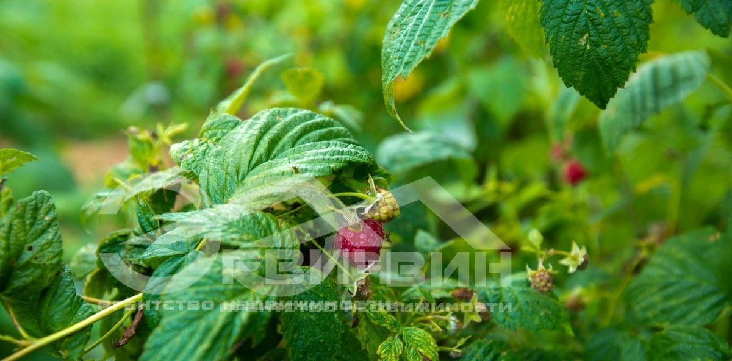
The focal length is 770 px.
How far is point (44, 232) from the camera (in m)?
0.288
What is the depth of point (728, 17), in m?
0.306
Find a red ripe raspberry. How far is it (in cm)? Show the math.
Position in the image: (361, 243)
Edge pixels: (343, 252), (383, 229)
Size in the image = √((383 - 343)² + (252 - 229)²) = 46 px
Real size ≈ 1.7 cm
Distance = focal length · real size / size in the image = 770 · 1.7 / 46 = 28.5 cm
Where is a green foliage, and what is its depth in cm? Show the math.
Position in the image: (652, 92)
Edge pixels: (601, 132), (705, 53)
Size in the image = √((705 - 601)² + (132 - 53)²) = 131 px
Real size ≈ 7.8 cm
Distance = focal length · real size / size in the image = 770 · 7.8 / 131 = 45.8 cm
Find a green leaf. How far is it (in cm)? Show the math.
Position in the image: (277, 155)
Edge pixels: (199, 177), (351, 136)
Size in the image = √((351 - 199)² + (177 - 136)²) = 157 px
Real size ≈ 6.0 cm
Distance = focal length · real size / size in the image = 770 · 6.0 / 157 = 29.4 cm
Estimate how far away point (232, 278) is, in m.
0.258
